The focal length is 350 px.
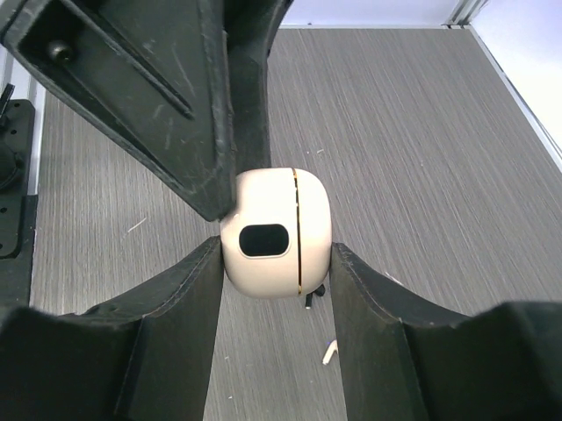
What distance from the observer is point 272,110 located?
47.5cm

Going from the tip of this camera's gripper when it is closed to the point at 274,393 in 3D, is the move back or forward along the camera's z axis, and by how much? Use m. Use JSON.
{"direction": "forward", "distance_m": 0.172}

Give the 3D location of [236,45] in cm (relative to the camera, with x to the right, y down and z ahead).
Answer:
(-2.5, -9.2, 19.0)

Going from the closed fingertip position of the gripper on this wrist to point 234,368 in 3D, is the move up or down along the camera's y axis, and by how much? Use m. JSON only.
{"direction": "down", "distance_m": 0.133}

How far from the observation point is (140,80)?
0.366ft

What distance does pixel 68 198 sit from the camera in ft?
1.226

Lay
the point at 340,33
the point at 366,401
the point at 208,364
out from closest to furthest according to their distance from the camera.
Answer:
the point at 366,401 → the point at 208,364 → the point at 340,33

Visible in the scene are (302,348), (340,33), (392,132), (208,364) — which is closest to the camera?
(208,364)

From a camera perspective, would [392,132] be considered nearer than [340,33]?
Yes

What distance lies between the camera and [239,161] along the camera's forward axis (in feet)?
0.659

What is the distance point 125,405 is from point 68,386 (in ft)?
0.064

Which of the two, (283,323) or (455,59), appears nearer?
(283,323)

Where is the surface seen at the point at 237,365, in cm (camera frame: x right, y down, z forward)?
(-4.3, 14.9, 32.7)

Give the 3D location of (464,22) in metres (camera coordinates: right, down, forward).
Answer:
(0.369, -0.380, 0.688)

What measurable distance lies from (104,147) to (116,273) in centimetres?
15.8

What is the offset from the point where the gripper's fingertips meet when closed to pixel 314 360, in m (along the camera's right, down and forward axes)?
(0.035, 0.131, 0.191)

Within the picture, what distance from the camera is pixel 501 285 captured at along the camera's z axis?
0.411 metres

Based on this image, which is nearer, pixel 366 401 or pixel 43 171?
pixel 366 401

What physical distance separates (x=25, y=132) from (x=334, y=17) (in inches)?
21.12

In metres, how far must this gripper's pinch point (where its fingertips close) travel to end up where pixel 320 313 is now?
0.235

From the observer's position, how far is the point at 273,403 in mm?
318

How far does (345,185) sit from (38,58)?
0.369 meters

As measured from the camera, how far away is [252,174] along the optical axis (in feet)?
0.449

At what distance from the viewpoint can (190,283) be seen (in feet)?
0.310

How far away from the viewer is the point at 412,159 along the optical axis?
1.562 feet

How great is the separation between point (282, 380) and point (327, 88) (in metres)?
0.396

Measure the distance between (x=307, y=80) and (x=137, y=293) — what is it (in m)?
0.481
